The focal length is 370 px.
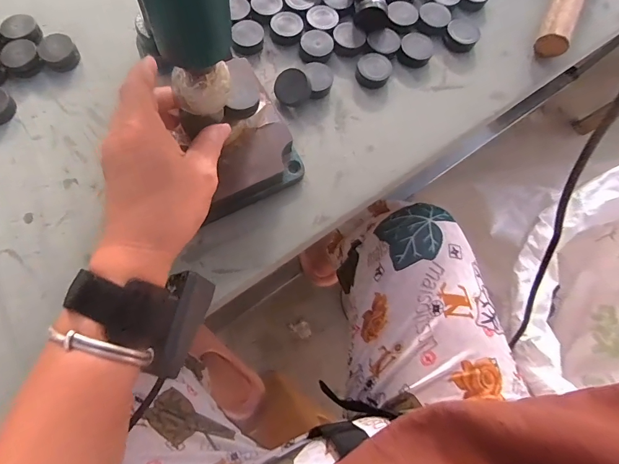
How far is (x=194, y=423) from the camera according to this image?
1.236 feet

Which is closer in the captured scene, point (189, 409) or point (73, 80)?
point (73, 80)

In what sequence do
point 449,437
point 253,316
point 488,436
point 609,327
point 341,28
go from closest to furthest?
point 488,436 → point 449,437 → point 341,28 → point 609,327 → point 253,316

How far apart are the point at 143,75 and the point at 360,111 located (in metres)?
0.21

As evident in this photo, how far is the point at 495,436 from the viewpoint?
0.786 feet

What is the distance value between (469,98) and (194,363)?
0.46 meters

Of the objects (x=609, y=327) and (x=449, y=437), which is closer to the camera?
(x=449, y=437)

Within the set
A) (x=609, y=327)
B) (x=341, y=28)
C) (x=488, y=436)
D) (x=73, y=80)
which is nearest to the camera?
(x=488, y=436)

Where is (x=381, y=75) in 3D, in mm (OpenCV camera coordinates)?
(68, -152, 359)

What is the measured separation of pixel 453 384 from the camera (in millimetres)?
380

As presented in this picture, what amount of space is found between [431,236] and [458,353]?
0.365 feet

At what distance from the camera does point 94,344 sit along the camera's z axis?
18.5 centimetres

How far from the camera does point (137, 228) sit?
0.674ft

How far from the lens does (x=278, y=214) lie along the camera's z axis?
31.6 centimetres

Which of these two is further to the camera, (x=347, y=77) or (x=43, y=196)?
(x=347, y=77)

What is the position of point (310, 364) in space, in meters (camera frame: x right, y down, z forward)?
(-0.005, 0.321, 0.944)

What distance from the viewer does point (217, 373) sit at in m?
0.68

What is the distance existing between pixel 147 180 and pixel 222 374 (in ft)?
1.88

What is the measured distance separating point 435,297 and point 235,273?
0.672 feet

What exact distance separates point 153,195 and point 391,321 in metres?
0.28

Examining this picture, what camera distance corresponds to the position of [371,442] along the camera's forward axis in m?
0.30

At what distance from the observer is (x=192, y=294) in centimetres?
25.6

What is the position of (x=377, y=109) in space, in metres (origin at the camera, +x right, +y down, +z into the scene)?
(0.063, -0.118, 0.358)
